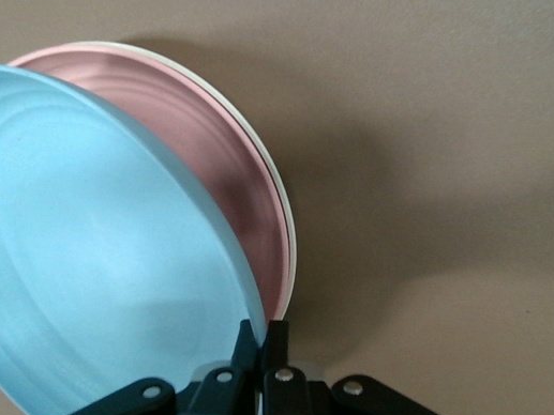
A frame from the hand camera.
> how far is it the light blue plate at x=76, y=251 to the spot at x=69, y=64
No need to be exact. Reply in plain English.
Around 9 centimetres, point to point.
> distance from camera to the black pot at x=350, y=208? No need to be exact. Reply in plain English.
I don't see any black pot in this image.
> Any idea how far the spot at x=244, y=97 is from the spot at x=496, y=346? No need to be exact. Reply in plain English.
Just about 18 centimetres.
